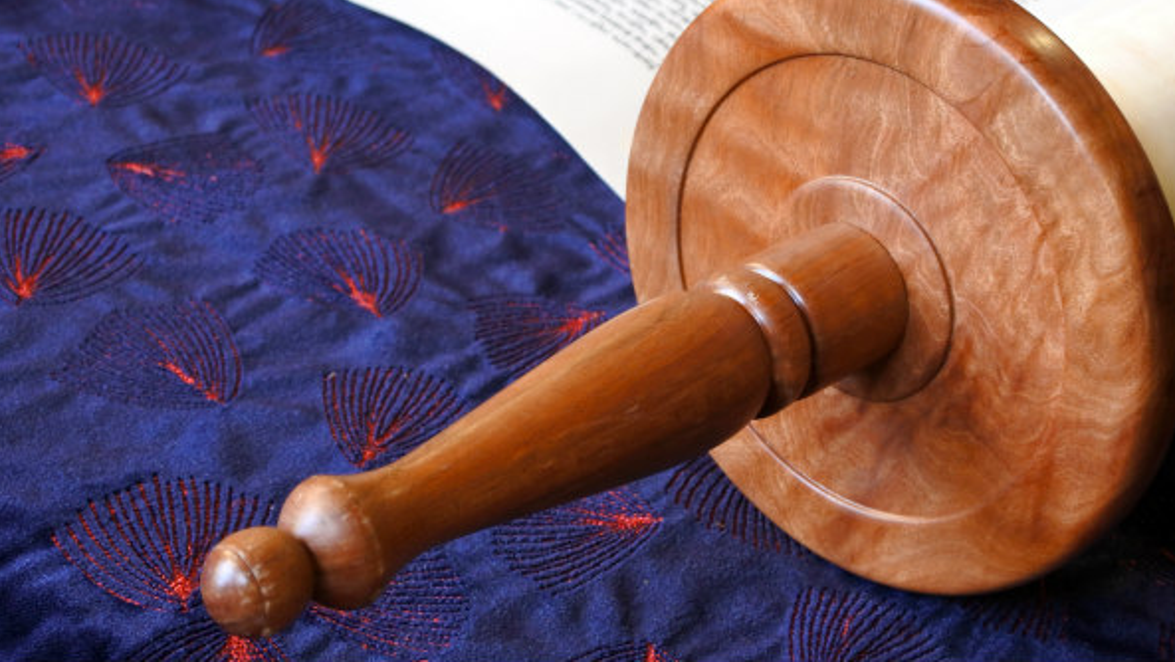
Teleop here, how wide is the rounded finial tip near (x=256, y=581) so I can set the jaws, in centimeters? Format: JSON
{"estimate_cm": 2.6}
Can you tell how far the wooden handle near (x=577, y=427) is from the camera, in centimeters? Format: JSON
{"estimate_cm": 52.6}
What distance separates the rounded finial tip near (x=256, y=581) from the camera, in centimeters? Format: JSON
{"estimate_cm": 47.7}
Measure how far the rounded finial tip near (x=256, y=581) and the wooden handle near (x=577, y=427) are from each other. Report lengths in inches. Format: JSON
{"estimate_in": 3.7}
